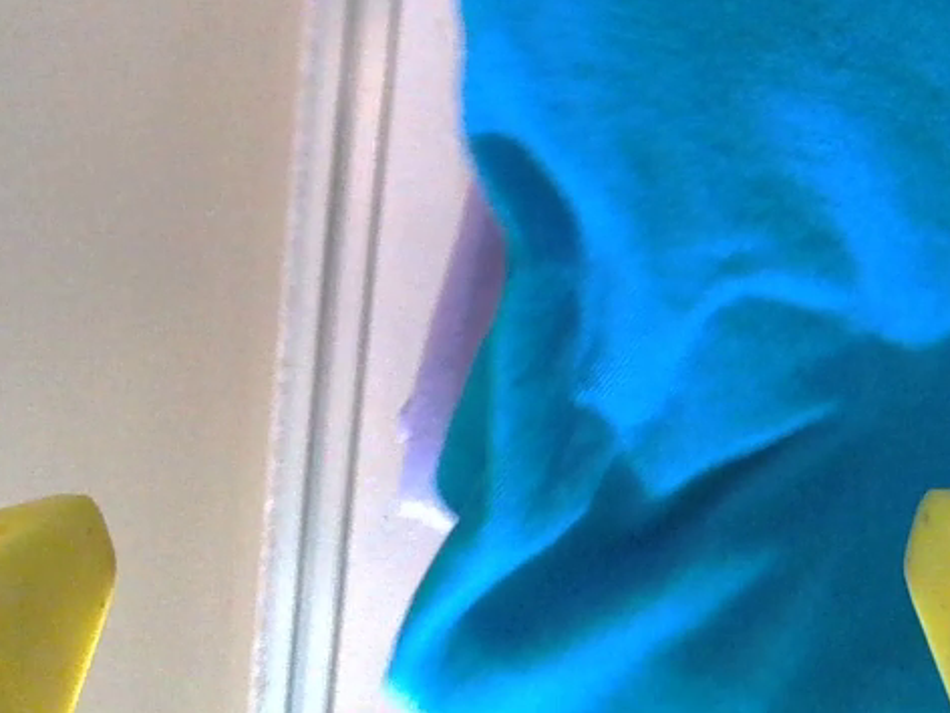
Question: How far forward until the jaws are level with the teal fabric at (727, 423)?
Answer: 2.6 cm from the fingertips.

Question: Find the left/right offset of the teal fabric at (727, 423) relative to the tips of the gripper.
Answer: I'd say 3.3 cm right.

